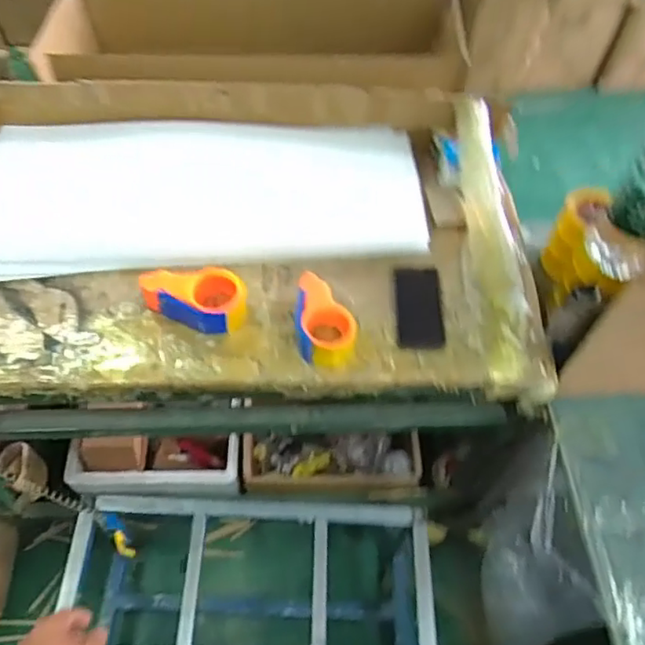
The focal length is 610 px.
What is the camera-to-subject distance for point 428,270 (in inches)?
42.24

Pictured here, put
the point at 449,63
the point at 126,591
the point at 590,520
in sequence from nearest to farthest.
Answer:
the point at 590,520
the point at 449,63
the point at 126,591

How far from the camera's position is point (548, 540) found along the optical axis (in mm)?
961

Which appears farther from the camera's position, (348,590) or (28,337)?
(348,590)

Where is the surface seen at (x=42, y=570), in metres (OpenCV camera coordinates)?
(-0.690, 0.613, 1.500)

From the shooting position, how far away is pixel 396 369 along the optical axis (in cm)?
94.3

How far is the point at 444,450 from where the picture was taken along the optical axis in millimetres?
1444

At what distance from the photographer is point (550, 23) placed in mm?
2550

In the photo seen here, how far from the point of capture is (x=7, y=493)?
1325 millimetres

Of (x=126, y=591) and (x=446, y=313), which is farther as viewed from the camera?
(x=126, y=591)

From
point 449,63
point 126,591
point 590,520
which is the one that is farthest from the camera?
point 126,591

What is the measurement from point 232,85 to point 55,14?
0.44m

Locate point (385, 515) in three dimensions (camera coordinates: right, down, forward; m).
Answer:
(0.124, 0.379, 1.195)

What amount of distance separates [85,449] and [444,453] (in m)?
0.85

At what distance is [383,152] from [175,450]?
2.906ft

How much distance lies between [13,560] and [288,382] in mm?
1010

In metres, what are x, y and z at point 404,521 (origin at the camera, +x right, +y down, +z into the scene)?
(0.163, 0.395, 1.208)

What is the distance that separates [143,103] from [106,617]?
3.472 ft

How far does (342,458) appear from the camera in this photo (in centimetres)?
161.9

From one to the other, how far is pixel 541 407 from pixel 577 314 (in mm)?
171

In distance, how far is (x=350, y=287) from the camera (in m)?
1.03

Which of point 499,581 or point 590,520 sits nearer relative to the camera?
point 590,520

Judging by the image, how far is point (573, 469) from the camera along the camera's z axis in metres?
0.96
